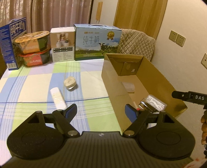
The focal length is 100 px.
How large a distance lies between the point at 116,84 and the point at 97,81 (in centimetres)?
16.3

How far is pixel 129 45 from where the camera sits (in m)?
0.70

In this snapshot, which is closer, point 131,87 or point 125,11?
point 131,87

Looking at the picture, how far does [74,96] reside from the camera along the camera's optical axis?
367 mm

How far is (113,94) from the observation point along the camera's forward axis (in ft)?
1.10

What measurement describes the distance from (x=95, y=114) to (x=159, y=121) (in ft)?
0.91

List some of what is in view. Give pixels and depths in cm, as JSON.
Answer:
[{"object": "white product box", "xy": [62, 44], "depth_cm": 45.2}, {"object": "metal clip", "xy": [145, 104], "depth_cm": 35.4}, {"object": "case", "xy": [155, 103], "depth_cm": 31.1}, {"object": "round beige plug", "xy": [70, 82], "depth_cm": 36.6}]

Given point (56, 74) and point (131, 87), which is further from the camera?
point (56, 74)

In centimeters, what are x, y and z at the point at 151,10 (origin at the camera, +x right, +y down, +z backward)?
(42.4, -60.6, -56.6)

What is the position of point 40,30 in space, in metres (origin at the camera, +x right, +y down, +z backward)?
(-0.875, -0.744, -1.040)

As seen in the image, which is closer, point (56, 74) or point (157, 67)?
point (56, 74)

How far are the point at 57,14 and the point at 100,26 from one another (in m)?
1.00

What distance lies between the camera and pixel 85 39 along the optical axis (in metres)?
0.47

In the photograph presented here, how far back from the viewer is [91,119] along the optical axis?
0.31 m

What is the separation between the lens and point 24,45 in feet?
1.11

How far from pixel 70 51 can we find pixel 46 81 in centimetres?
21.4

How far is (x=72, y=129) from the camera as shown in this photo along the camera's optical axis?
63 millimetres

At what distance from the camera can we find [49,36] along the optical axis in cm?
41.7
